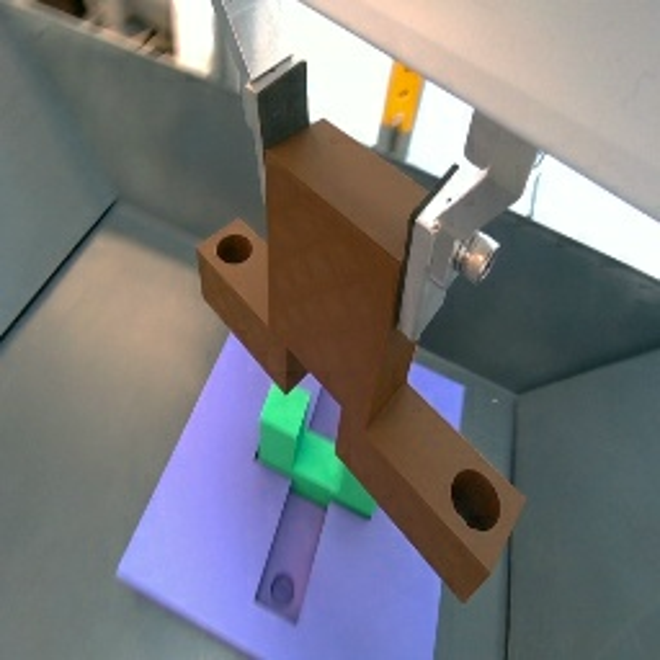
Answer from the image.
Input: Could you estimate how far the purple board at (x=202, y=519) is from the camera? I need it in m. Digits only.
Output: 0.31
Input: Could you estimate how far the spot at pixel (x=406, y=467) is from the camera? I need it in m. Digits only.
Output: 0.16
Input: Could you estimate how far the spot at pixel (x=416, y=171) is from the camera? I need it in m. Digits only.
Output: 0.40
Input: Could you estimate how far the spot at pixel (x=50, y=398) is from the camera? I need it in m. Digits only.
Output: 0.39
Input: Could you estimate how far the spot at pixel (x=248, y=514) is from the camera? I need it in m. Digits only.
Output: 0.32
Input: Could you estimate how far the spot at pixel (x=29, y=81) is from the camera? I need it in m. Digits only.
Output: 0.46
